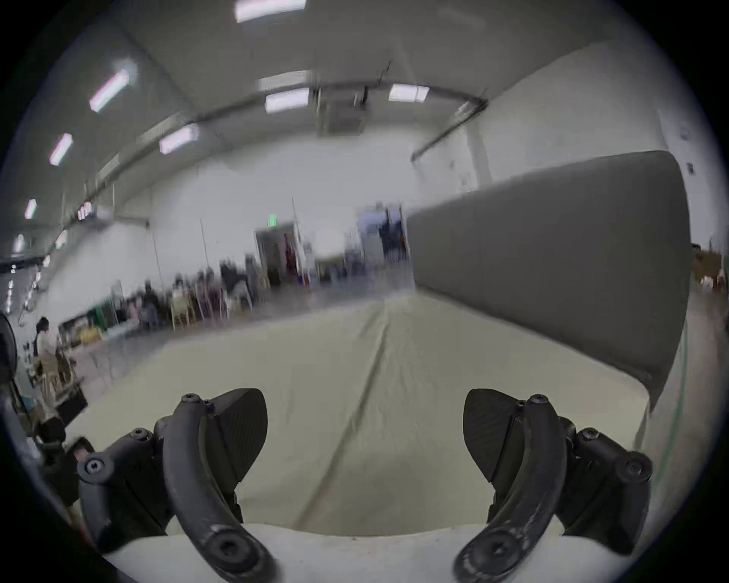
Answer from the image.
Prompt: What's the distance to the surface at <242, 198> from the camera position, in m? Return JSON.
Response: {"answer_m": 6.124}

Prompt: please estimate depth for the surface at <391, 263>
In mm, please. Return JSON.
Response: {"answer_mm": 7912}

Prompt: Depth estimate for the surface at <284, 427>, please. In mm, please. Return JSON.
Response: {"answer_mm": 428}

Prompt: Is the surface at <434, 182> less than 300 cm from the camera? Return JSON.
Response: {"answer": false}

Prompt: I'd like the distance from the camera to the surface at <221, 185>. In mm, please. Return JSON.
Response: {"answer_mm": 5833}

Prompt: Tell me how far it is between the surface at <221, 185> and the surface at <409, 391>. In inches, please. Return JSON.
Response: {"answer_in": 330.0}

